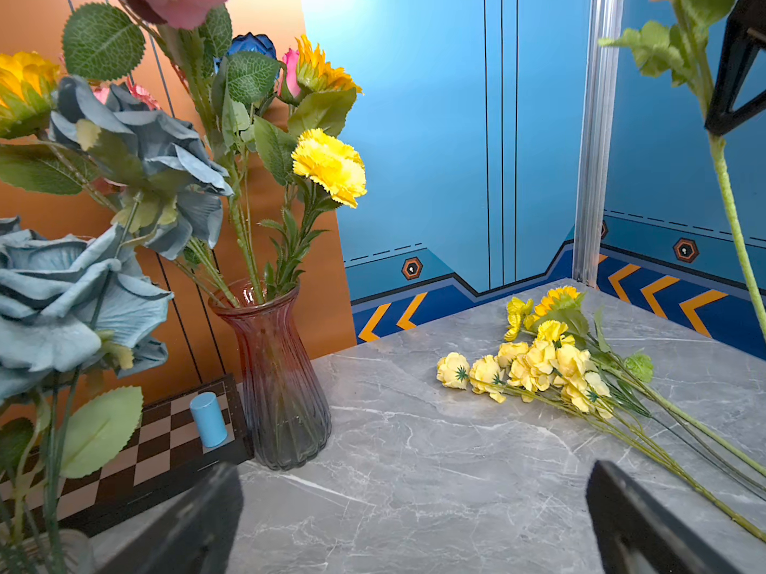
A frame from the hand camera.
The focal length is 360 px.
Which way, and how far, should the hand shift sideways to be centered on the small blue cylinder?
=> 10.0 inches left.
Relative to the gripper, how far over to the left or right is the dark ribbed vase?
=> 6.2 inches left.
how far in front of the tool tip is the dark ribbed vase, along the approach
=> 10.2 inches.
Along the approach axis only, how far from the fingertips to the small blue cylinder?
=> 10.3 inches.
